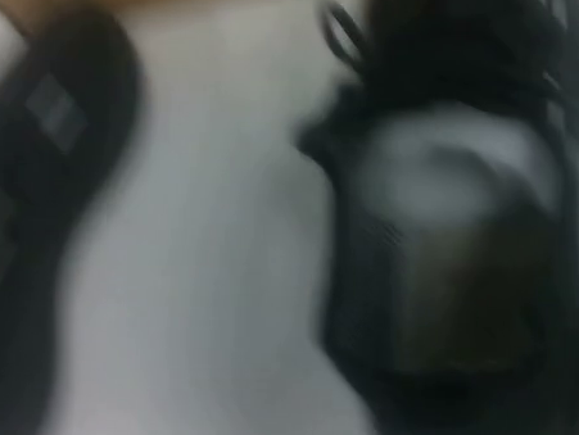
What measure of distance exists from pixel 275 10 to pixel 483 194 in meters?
0.188

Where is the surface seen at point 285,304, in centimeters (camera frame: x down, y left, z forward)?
(3.8, 0.2, 33.9)

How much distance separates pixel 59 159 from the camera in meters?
0.401

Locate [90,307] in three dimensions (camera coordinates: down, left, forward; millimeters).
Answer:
(43, 96, 380)

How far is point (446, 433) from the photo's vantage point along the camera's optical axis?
253 millimetres

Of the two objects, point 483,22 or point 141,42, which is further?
point 141,42

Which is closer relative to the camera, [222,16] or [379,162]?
[379,162]

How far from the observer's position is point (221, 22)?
0.418 metres

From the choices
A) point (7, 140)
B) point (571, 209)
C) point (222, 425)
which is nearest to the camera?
point (571, 209)

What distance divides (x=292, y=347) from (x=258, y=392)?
0.077 feet

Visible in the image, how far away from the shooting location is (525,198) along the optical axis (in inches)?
10.23

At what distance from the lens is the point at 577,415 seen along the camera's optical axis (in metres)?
0.108

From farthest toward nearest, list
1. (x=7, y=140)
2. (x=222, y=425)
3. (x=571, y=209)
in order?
1. (x=7, y=140)
2. (x=222, y=425)
3. (x=571, y=209)

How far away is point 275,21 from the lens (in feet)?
1.323

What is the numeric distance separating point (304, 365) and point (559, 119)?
0.473ft

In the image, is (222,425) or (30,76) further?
(30,76)

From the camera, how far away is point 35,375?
36.5 cm

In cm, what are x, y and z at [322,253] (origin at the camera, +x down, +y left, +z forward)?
(1.6, -1.5, 34.1)

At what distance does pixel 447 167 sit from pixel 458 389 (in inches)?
2.98

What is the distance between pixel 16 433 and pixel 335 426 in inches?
5.90

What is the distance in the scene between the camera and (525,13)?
0.906 feet

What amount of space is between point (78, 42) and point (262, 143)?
0.127 meters

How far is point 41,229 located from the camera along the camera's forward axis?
1.283ft
